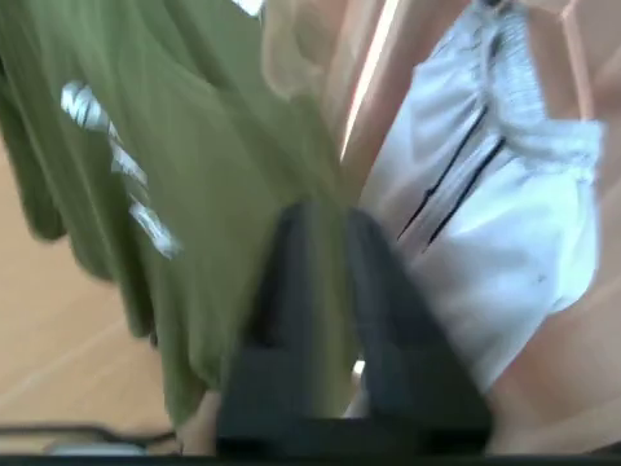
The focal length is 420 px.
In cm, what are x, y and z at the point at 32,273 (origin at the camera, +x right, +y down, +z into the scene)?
(-78.9, 11.6, 116.6)

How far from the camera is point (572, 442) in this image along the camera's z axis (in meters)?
0.852

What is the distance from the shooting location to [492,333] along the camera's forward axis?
0.342 m

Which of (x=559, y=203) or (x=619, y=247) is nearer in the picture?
(x=559, y=203)

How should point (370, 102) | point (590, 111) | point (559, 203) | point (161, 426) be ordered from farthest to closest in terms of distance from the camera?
1. point (161, 426)
2. point (370, 102)
3. point (590, 111)
4. point (559, 203)

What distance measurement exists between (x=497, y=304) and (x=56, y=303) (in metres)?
1.162

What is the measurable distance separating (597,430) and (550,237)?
2.347 ft

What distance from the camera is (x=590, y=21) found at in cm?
45.0

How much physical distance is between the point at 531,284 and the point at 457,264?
82mm

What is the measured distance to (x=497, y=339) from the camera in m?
0.339

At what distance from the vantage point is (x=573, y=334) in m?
0.714

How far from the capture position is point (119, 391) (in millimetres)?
1022

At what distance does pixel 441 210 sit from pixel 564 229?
0.560 ft

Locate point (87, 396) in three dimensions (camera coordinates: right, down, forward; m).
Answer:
(-0.541, 0.397, 0.997)

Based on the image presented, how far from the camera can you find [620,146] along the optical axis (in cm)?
51.7

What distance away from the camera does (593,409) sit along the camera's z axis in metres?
0.778

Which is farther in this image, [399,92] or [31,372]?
[31,372]

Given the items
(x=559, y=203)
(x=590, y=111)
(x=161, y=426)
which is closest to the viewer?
(x=559, y=203)

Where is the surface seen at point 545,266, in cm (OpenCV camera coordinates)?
(16.4, 2.3, 30.0)

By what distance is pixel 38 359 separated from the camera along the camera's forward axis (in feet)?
3.375

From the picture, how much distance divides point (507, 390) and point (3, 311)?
4.119 ft

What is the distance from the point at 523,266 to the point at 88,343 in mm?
1090

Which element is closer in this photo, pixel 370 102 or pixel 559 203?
pixel 559 203
